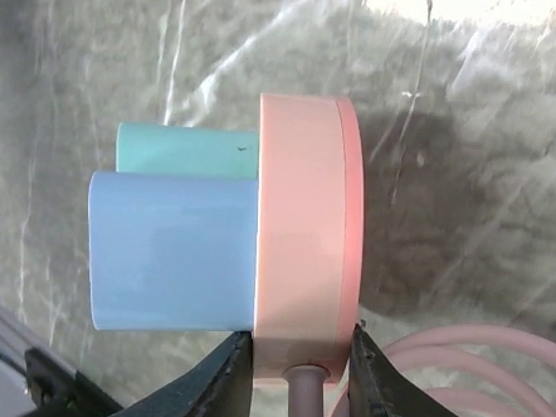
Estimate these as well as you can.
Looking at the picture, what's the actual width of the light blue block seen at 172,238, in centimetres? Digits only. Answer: 4.1
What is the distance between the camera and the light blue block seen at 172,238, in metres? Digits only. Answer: 0.127
